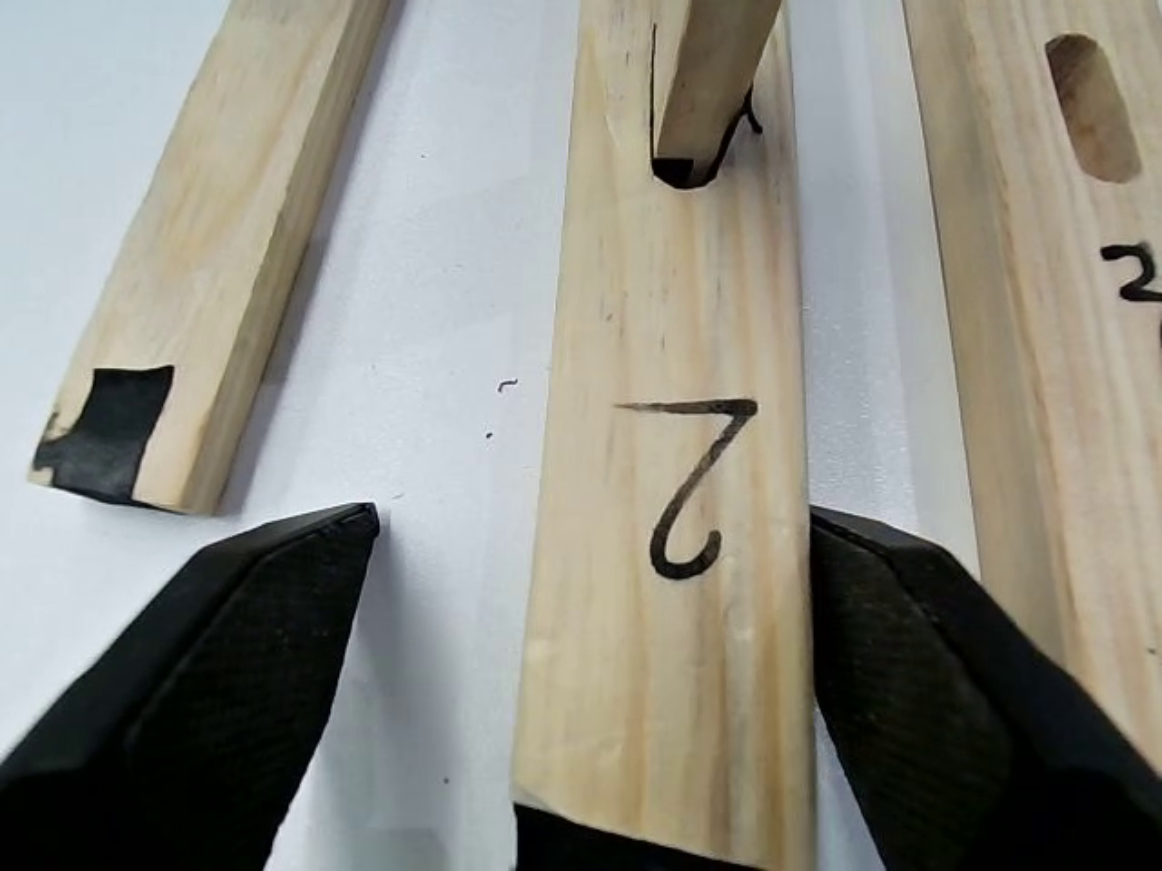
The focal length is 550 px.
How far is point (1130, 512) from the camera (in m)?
0.08
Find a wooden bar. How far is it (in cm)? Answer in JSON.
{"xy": [663, 730], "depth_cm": 7.1}
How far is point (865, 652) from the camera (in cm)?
7.2
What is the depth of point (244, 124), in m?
0.12
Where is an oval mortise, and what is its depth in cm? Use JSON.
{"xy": [1095, 113], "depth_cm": 10.7}
